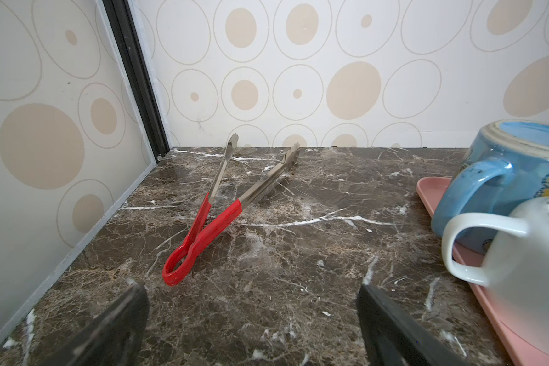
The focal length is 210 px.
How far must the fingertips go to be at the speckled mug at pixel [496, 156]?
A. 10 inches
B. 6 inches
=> A.
